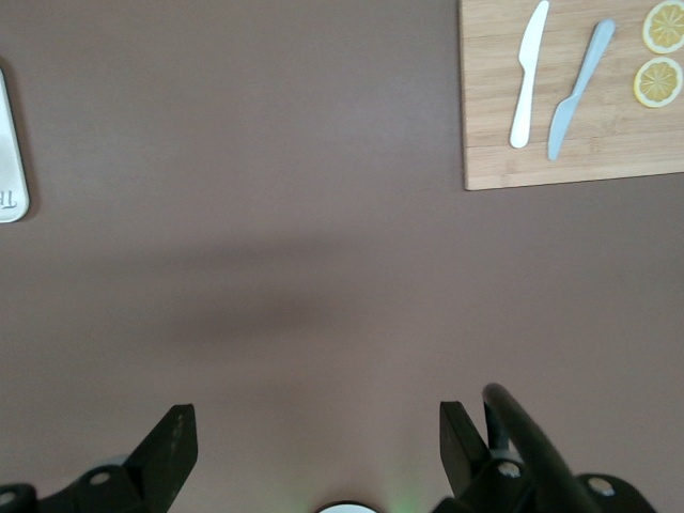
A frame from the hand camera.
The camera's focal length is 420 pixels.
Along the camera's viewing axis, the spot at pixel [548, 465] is 9.3 centimetres out.
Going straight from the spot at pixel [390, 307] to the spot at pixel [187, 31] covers 44.9 centimetres.
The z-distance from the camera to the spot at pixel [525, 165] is 53.3 centimetres.
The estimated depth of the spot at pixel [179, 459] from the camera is 13.4 centimetres.
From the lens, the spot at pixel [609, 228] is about 55.7 centimetres away.
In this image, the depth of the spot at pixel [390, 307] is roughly 58.6 centimetres.
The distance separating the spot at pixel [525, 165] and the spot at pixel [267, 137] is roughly 33.7 centimetres.
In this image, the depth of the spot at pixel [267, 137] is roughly 54.4 centimetres.
